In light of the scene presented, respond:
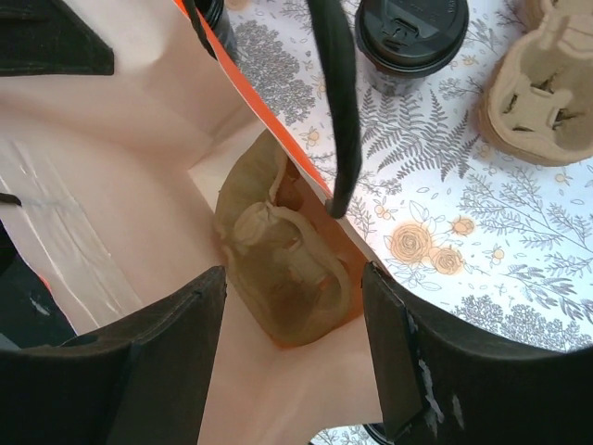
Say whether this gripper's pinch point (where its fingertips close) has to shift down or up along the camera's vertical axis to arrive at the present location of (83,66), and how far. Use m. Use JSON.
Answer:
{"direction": "up", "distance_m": 0.098}

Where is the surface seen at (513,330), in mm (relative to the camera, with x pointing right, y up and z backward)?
(221, -106, -367)

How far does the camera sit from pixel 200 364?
4.32 inches

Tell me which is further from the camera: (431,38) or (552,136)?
(552,136)

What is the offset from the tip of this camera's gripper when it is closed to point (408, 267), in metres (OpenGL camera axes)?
(0.118, -0.024, -0.231)

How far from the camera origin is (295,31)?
399 mm

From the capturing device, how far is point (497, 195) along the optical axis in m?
0.371

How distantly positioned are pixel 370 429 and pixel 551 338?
205mm

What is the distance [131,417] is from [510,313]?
394 mm

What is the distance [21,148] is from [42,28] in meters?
0.065

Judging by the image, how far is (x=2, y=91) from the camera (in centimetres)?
17.2

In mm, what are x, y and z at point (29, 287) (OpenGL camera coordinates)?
(-322, -74, -433)

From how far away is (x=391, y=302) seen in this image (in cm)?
10.3

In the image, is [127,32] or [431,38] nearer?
[127,32]

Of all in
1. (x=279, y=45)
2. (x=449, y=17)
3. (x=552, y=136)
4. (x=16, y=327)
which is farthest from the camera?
(x=16, y=327)

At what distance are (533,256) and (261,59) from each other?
35.4cm

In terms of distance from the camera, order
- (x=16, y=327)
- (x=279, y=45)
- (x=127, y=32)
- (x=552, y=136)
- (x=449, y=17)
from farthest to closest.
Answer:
(x=16, y=327) → (x=279, y=45) → (x=552, y=136) → (x=449, y=17) → (x=127, y=32)

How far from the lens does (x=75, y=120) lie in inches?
8.38

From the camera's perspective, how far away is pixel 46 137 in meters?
0.203

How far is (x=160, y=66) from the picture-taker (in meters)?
0.213

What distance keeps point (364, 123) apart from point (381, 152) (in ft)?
0.117

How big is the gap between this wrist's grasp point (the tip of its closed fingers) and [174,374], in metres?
0.069

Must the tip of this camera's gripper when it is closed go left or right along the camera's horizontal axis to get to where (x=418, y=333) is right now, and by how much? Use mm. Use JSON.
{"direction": "right", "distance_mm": 29}

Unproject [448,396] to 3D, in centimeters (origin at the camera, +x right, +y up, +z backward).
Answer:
(2.7, -3.0, -6.4)

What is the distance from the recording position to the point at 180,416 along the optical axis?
0.092 metres

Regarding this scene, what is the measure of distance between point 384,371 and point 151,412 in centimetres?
6.9

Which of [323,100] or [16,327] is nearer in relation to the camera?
[323,100]
